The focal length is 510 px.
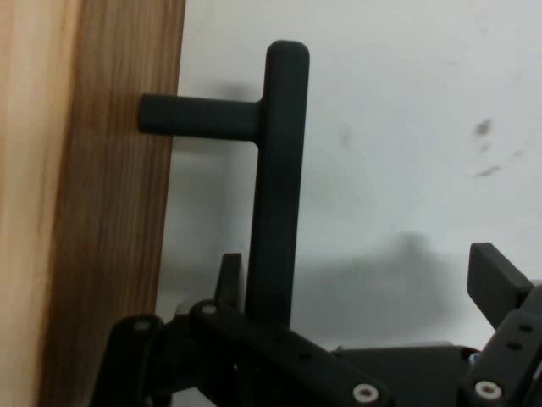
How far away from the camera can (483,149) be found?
223mm

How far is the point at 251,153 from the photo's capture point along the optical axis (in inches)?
8.95

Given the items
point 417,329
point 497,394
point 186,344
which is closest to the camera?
point 497,394

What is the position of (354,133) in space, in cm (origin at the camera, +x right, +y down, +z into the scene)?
(3.7, -3.1, 22.6)

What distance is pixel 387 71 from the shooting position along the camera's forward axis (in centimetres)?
22.9

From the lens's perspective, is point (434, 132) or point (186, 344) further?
point (434, 132)

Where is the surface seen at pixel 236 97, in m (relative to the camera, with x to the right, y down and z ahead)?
(-0.016, -0.047, 0.230)

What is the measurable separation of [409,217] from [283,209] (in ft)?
0.28

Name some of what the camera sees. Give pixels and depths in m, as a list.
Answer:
- bar (279, 170): 0.157 m

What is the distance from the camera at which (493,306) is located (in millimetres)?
162

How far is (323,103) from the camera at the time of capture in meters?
0.23

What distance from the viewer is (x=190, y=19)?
234 millimetres

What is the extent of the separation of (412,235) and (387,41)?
0.09 metres

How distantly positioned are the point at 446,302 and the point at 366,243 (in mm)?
41

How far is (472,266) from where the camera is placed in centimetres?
17.9

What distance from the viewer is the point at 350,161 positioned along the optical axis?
0.738 feet

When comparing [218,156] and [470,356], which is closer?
[470,356]

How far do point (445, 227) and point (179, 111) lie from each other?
123 millimetres
